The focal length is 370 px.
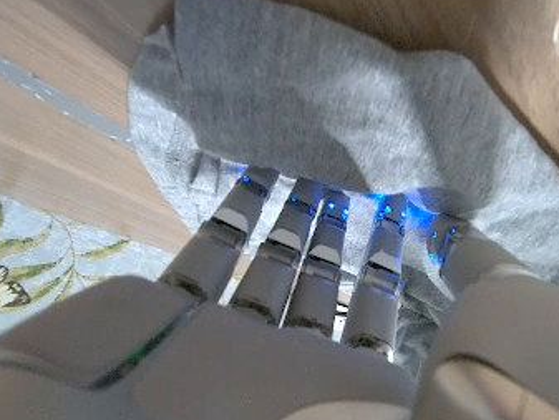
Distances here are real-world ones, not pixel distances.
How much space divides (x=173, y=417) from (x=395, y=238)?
9.2cm

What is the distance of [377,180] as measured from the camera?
127 millimetres

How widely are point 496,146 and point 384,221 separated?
1.75 inches

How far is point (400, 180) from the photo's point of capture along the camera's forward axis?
124mm

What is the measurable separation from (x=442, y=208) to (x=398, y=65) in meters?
0.052

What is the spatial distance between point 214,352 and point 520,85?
124 mm

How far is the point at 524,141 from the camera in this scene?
0.383 ft

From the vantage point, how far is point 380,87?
108 mm

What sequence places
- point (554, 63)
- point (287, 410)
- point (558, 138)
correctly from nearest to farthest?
point (287, 410) < point (554, 63) < point (558, 138)

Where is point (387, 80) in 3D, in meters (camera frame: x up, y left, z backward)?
(0.035, -0.032, -0.106)

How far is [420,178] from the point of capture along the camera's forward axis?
12.2 centimetres

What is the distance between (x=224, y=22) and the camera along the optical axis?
114mm

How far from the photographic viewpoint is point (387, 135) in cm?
11.6

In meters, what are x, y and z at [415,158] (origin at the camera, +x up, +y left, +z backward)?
(0.016, -0.046, -0.118)

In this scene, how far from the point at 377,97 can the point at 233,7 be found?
47 millimetres

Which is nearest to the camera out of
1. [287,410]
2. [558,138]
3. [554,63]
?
[287,410]

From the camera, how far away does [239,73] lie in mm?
120

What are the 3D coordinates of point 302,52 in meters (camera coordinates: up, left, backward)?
(0.042, -0.008, -0.110)

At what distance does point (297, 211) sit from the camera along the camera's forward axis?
129 mm

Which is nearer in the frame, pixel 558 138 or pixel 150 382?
pixel 150 382

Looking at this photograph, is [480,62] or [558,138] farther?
[558,138]

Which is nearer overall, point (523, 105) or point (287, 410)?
point (287, 410)
